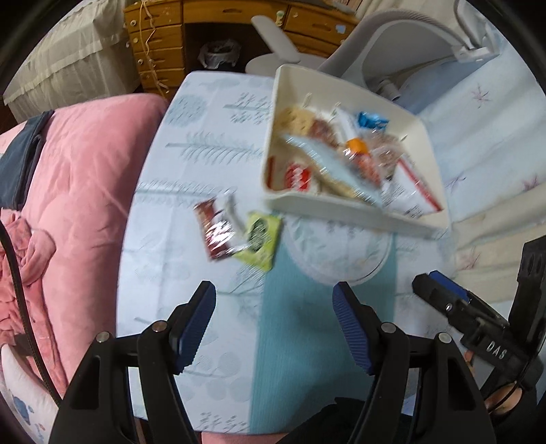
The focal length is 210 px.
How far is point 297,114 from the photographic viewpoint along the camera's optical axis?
0.309 meters

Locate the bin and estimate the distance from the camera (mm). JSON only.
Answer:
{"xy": [345, 204], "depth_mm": 223}

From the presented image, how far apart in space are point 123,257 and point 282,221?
0.762 feet

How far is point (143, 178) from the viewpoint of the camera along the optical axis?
0.883 ft

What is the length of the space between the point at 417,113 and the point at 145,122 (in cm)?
78.6

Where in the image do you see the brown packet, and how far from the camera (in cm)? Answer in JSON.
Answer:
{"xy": [218, 232], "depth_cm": 25.6}

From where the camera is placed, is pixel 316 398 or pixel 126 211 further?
pixel 126 211

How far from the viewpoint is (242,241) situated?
0.257 metres

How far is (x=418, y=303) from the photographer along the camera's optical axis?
12.10 inches

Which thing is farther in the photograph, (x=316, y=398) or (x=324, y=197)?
(x=316, y=398)

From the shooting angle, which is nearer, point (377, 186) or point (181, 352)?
point (181, 352)

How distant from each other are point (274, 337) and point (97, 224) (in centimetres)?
45.5

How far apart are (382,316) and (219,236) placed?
278 millimetres

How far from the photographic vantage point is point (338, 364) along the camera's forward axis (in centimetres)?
25.7

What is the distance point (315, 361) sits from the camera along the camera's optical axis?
25.4 centimetres

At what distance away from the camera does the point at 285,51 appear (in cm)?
37.7

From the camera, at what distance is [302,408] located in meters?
0.230

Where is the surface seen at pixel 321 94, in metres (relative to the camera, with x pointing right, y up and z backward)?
(0.091, 0.249, -0.316)

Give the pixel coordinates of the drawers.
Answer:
(160, 44)

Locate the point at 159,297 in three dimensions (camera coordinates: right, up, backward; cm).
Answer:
(-14.6, -8.5, -23.8)

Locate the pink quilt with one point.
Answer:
(75, 178)
